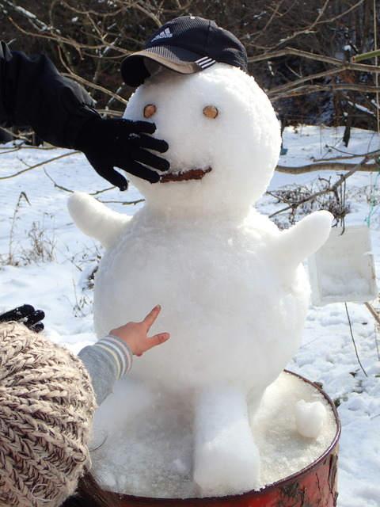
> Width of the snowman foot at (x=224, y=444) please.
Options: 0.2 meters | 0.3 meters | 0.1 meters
0.1 meters
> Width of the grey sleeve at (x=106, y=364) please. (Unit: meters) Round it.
0.1 meters
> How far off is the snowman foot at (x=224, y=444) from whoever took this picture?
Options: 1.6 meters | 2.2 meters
1.6 meters
